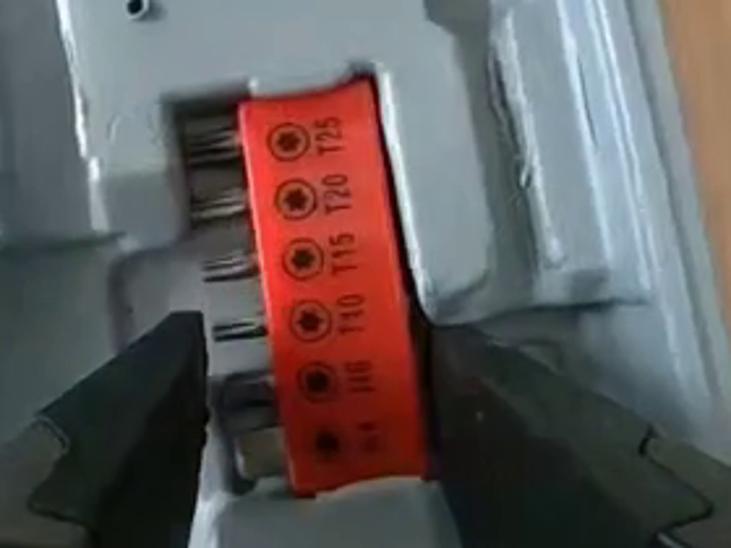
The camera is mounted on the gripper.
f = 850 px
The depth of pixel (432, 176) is 0.104 metres.
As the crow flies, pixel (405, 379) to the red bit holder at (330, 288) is 0.014 metres.
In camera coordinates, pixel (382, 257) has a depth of 0.104 metres.
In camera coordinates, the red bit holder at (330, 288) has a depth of 0.103 metres.
